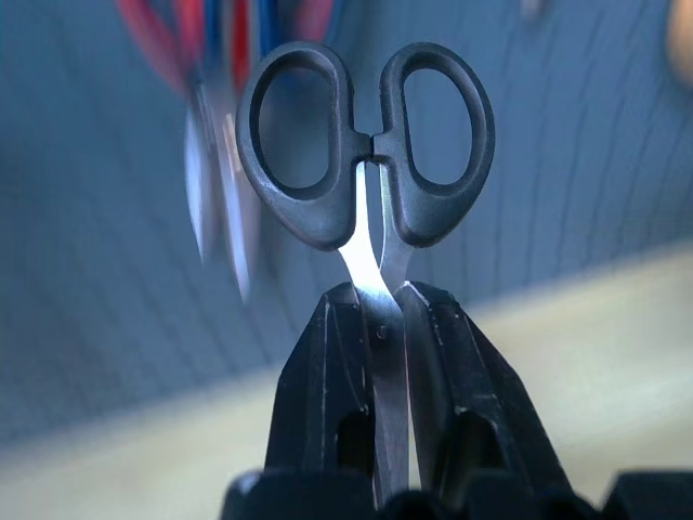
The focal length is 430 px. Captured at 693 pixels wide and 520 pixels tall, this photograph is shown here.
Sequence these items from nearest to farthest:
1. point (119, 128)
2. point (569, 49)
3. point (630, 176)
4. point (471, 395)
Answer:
point (471, 395) → point (119, 128) → point (569, 49) → point (630, 176)

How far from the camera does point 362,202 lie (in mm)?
97

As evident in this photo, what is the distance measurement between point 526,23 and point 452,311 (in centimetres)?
22.0

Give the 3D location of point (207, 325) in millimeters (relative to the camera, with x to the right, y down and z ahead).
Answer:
(-95, 44, 294)

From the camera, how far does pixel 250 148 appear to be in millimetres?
96

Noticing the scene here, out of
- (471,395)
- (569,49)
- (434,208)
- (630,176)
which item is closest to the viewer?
(471,395)

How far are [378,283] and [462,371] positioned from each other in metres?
0.03

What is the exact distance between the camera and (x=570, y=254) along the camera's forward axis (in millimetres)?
339

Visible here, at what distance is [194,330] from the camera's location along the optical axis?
0.966 feet

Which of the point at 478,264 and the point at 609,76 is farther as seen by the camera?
the point at 478,264

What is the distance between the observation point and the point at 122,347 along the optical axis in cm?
29.3

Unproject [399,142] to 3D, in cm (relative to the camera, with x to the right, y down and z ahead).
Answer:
(1.2, -2.8, 9.8)

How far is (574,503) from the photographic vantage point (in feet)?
0.18

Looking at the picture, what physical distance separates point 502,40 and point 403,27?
64mm

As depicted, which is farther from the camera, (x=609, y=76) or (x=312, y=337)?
(x=609, y=76)

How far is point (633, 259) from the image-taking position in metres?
0.35

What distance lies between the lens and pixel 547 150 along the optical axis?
28.2 cm

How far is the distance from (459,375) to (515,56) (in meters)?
0.23

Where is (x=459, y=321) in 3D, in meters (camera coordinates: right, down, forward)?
(0.021, 0.011, 0.079)

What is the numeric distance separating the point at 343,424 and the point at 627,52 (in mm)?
299

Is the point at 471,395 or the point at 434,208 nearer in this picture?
the point at 471,395

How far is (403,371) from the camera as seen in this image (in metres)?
0.09

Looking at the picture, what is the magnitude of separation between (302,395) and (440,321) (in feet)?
0.09
